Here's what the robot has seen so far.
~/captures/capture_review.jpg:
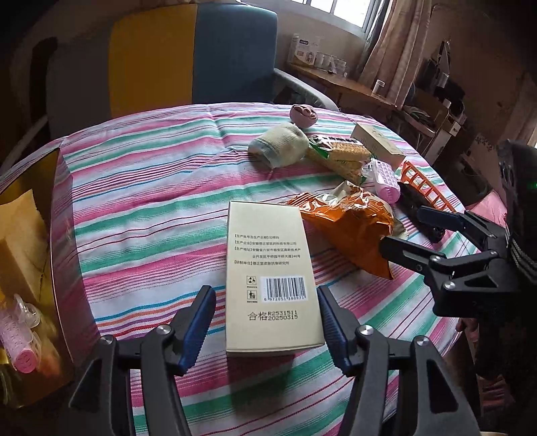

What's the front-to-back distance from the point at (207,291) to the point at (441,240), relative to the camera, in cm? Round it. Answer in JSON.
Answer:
{"answer_cm": 13}
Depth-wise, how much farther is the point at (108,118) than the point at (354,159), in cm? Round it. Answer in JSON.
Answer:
{"answer_cm": 33}
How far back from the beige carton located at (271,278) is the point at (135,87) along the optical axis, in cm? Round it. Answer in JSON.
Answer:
{"answer_cm": 45}
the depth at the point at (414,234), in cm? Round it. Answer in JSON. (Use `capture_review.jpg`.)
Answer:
{"answer_cm": 23}
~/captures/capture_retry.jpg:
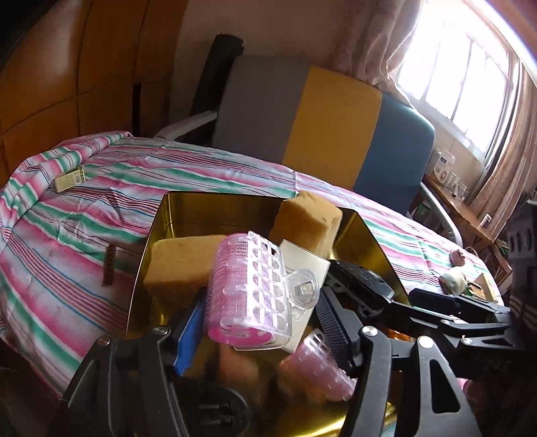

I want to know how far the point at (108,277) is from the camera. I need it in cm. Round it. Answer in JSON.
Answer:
{"answer_cm": 18}
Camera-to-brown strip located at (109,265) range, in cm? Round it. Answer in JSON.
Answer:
{"answer_cm": 19}
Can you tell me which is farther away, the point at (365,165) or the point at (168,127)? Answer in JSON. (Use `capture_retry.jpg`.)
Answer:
{"answer": "point at (365,165)"}
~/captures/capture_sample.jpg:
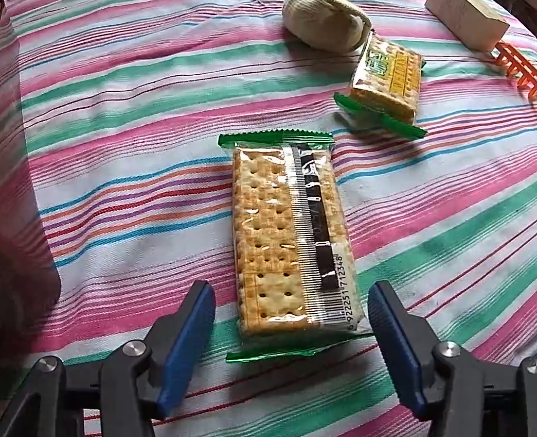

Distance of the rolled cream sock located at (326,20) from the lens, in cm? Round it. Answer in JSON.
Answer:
{"answer_cm": 19}
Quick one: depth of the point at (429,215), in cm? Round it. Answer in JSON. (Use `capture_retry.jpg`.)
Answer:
{"answer_cm": 107}
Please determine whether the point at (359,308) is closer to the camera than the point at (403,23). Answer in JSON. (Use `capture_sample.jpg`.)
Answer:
{"answer": true}
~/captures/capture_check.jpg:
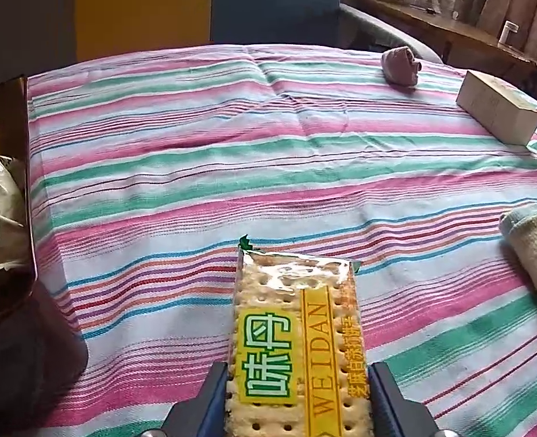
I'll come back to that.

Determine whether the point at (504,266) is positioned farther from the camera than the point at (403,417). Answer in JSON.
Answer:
{"answer": true}
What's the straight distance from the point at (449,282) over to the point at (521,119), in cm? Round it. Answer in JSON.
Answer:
{"answer_cm": 27}
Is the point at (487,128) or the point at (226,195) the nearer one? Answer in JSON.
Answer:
{"answer": "point at (226,195)"}
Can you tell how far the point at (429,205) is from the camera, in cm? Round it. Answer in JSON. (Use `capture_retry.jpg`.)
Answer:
{"answer_cm": 76}
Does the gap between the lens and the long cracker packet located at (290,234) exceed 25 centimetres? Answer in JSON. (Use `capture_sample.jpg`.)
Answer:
{"answer": false}
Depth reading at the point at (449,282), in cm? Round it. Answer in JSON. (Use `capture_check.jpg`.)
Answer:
{"answer_cm": 17}
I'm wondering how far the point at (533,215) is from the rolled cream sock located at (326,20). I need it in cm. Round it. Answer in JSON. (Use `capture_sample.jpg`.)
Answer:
{"answer_cm": 21}
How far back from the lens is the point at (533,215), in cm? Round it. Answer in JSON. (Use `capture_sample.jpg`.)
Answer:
{"answer_cm": 17}
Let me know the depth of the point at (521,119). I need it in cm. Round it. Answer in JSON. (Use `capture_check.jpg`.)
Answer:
{"answer_cm": 31}
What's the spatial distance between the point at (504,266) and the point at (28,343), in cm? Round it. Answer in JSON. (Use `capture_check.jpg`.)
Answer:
{"answer_cm": 24}
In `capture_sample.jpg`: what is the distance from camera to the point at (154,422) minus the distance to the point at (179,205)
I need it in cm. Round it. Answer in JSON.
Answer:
{"answer_cm": -4}
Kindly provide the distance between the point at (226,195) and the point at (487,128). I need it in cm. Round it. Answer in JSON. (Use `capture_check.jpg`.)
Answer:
{"answer_cm": 33}
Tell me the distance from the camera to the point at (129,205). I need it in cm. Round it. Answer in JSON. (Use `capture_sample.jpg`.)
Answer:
{"answer_cm": 14}
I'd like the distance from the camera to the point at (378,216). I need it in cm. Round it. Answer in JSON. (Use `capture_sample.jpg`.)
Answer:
{"answer_cm": 15}
